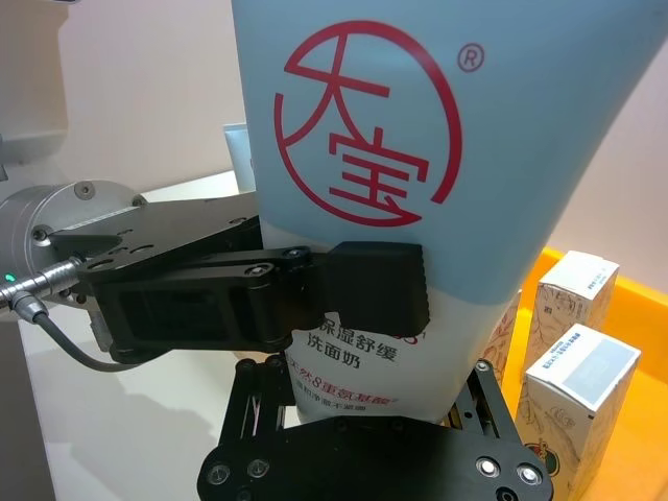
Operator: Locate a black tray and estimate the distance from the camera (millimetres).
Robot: not in this picture
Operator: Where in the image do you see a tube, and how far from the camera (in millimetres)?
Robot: x=418, y=157, 71 mm
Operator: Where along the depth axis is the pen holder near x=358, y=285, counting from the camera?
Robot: pen holder not found
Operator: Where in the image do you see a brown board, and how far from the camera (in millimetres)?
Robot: no brown board visible
